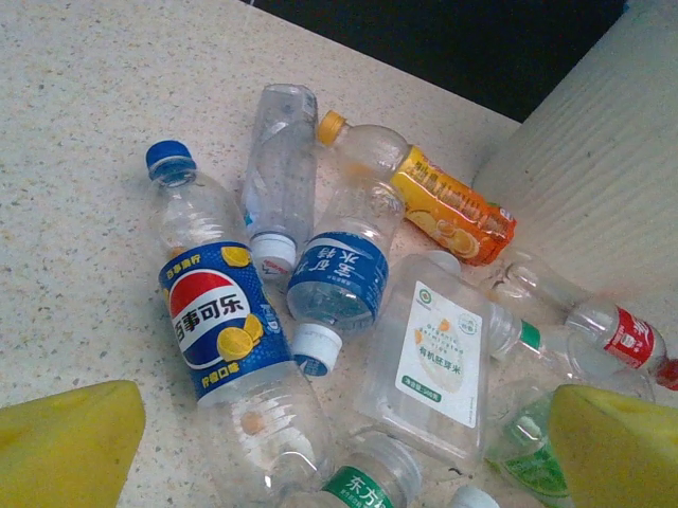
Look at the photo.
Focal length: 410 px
- Taking the Pepsi bottle at pixel (217, 318) as reference, does the blue-labelled bottle at pixel (341, 276) lie to the right or left of it in the picture?
Options: right | left
- right
- i need to know: does the red-labelled bottle at pixel (625, 334) go farther from the camera or closer to the camera when it's moved to the Pepsi bottle at pixel (217, 318)?
Options: closer | farther
- closer
- Are the parallel jaws to the right of the orange juice bottle at pixel (445, 201)?
Options: No | Yes
- No
- With respect to the picture, does the flat white-labelled bottle at pixel (434, 349) head down or up to reach the orange juice bottle at pixel (445, 201)?
Options: down | up
- up
- If someone dragged the orange juice bottle at pixel (445, 201) to the Pepsi bottle at pixel (217, 318), would that drag bring the object closer to the camera or farther from it?
Options: farther | closer
- closer
- Getting the flat white-labelled bottle at pixel (434, 349) to the Pepsi bottle at pixel (217, 318) means moving it which way on screen, right or left?
Options: right | left
- left
- Judging by the picture, is the gripper right of the red-labelled bottle at pixel (625, 334) or left of it?
Options: left | right
- left
